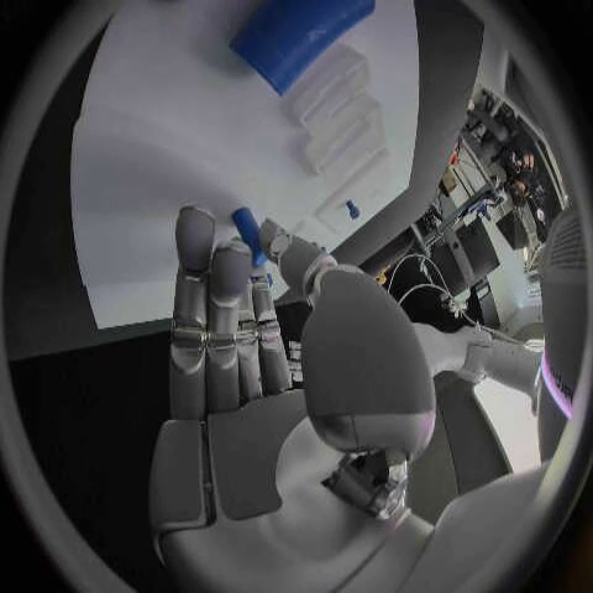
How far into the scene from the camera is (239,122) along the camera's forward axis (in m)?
0.078

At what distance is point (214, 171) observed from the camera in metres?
0.095

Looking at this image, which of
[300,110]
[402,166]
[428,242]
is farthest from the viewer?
[428,242]

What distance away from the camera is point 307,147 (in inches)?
4.47

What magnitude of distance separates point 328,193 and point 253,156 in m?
0.104

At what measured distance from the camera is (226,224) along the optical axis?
0.468 ft

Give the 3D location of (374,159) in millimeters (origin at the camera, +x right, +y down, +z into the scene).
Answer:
(96, -125, 152)

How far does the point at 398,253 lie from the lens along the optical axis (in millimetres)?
1166

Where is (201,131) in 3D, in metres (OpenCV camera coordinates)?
(-0.053, -0.078, 0.071)

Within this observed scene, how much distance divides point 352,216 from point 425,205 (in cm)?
43.8

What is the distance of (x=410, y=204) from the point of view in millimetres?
346

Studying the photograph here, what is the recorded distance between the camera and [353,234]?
13.65 inches

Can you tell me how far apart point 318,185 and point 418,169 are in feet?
0.753

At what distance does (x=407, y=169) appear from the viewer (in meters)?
0.195

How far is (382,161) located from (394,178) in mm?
70

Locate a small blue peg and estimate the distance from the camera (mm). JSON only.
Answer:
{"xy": [248, 231], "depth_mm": 122}

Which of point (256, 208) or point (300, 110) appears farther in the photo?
point (256, 208)

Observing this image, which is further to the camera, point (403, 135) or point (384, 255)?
point (384, 255)
